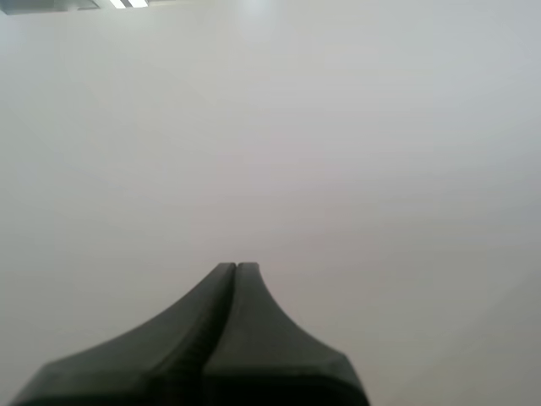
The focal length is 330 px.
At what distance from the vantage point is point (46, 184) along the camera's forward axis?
0.39 meters

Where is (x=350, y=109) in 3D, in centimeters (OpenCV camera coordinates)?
(9.3, -11.7, 41.4)

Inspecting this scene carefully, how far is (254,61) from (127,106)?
0.544ft

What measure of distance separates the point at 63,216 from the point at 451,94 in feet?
1.67

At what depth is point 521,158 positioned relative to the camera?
0.44m

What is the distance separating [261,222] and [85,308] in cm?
25.1

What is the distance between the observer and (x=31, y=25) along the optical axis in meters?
0.38

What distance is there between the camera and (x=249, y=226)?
42.1 centimetres

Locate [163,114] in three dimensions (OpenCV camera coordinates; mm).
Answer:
(-140, -108, 406)

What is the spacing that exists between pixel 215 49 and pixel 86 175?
217 millimetres

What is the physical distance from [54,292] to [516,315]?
63.0 cm

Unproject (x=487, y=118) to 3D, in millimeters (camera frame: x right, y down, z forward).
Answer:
(277, -109, 427)

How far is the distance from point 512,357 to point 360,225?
31.1 cm

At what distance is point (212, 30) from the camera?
0.40m

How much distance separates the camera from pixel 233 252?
425 millimetres

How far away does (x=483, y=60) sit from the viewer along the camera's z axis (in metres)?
0.42

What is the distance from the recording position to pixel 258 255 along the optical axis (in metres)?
0.43

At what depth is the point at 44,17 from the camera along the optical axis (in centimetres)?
38.8
